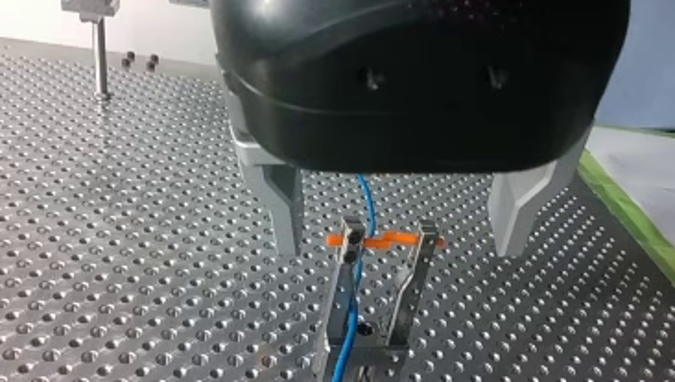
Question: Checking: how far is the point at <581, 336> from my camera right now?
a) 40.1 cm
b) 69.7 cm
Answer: a

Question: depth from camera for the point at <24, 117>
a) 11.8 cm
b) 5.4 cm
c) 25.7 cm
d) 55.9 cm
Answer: d

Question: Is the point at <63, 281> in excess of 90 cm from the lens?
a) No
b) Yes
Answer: a

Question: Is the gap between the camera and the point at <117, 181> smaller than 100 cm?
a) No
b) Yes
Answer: b

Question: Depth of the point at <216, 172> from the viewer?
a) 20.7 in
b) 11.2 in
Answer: a

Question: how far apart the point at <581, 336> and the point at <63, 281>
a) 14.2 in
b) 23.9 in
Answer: a

